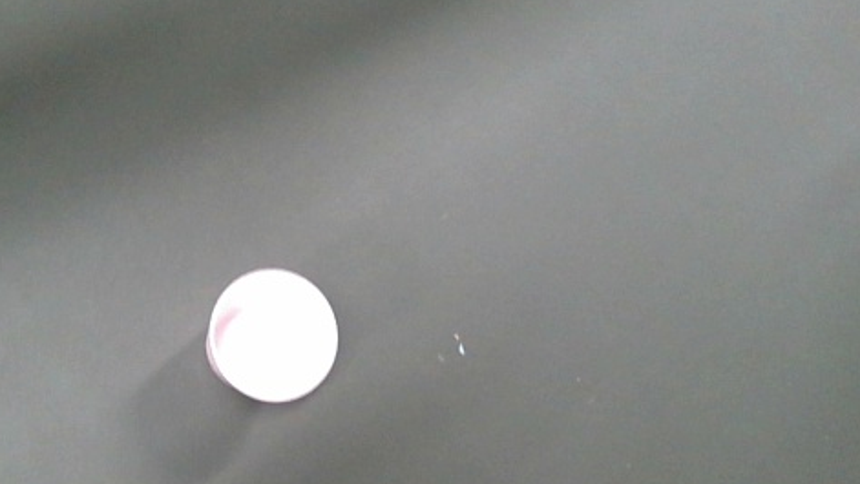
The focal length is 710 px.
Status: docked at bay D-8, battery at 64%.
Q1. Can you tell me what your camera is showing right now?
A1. A round, overexposed white object with a pinkish edge sits on a plain grey surface with a few tiny pale specks nearby.

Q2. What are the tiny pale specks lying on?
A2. The grey surface

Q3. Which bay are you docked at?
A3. Bay D-8

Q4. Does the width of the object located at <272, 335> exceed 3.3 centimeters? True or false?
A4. True

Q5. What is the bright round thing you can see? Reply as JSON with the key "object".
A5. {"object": "round white object with a pinkish edge, possibly a cup or lid"}

